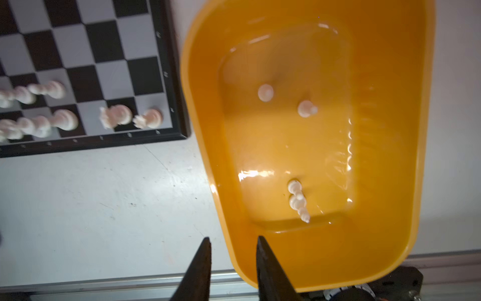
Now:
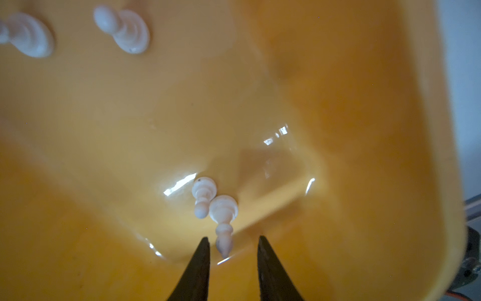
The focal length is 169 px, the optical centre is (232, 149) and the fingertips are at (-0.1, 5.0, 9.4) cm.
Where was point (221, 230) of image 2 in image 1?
[303, 210]
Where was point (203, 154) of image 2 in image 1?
[302, 169]
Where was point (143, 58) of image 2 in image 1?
[301, 117]
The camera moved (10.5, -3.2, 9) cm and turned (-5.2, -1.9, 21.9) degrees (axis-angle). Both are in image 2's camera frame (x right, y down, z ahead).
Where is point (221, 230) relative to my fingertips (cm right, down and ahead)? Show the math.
Same point in image 1: (303, 210)
Lens distortion: small
Corrected for the turn = (303, 210) rotated by (5.2, 1.9, -21.9) degrees = (323, 163)
Disparity in x = 323 − 221 = 102 px
Pixels from centre = 323 − 232 = 91 px
Depth = (focal length × move right − pixels from centre × move ahead) ÷ disparity = (169 × 10.5 − 91 × 9) ÷ 102 = (1774.5 − 819) ÷ 102 = 955.5 ÷ 102 = 9.4 cm
Right of the camera ≈ -0.6 cm
Down from the camera ≈ 4.2 cm
Offset = (right, down, depth) − fingertips = (-0.6, 4.2, 9.4) − (-0.1, 5.0, 9.4) = (-0.5, -0.8, 0.0) cm
Is that point where the fingertips would close? yes
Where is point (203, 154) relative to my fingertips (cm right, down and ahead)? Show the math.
Same point in image 1: (302, 169)
Lens distortion: small
Corrected for the turn = (302, 169) rotated by (5.2, 1.9, -21.9) degrees = (308, 125)
Disparity in x = 308 − 203 = 105 px
Pixels from centre = 308 − 232 = 76 px
Depth = (focal length × move right − pixels from centre × move ahead) ÷ disparity = (169 × 10.5 − 76 × 9) ÷ 105 = (1774.5 − 684) ÷ 105 = 1090.5 ÷ 105 = 10.4 cm
Right of the camera = (x − centre x) × depth ÷ focal length = (203 − 232) × 10.4 ÷ 169 = -1.8 cm
Down from the camera = (y − centre y) × depth ÷ focal length = (154 − 149) × 10.4 ÷ 169 = 0.3 cm
Offset = (right, down, depth) − fingertips = (-1.8, 0.3, 10.4) − (-0.1, 5.0, 9.4) = (-1.7, -4.7, 1.0) cm
Is that point where the fingertips would close? no
